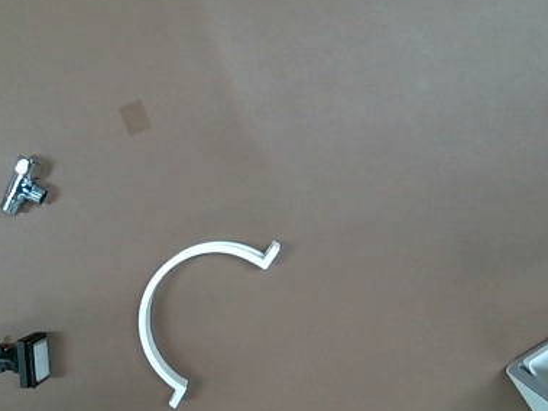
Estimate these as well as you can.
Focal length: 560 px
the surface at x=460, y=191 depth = 0.584 metres
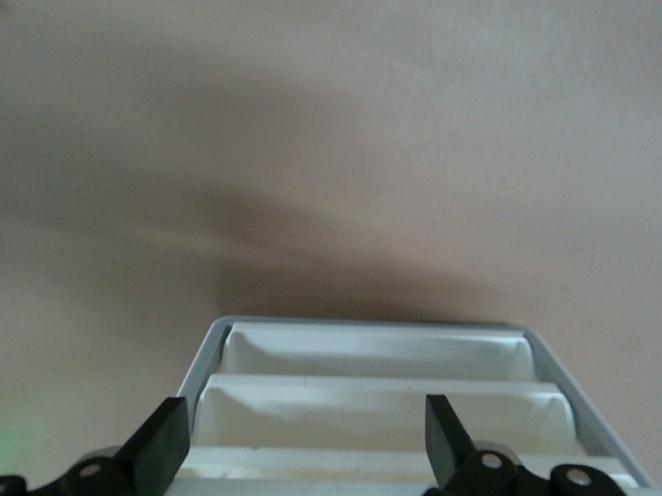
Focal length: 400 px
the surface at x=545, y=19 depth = 0.257 metres
